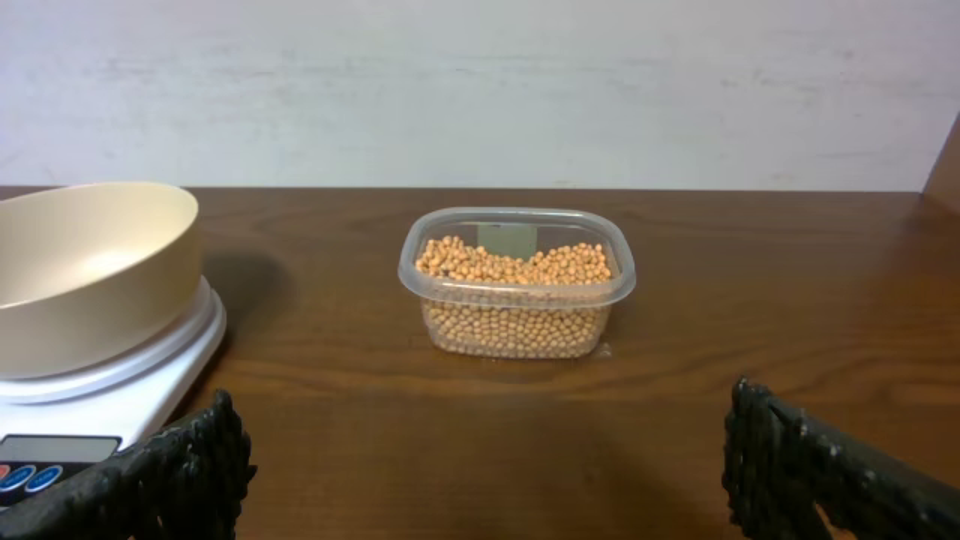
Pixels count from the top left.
Which direction and how far sideways to align the fingertips with the scale at column 162, row 372? A rough figure will do. Spell it out.
Answer: left by twenty centimetres
Guess how far the scale at column 162, row 372 is from the lens. A rough figure will do. Spell it out.
Answer: thirty-one centimetres
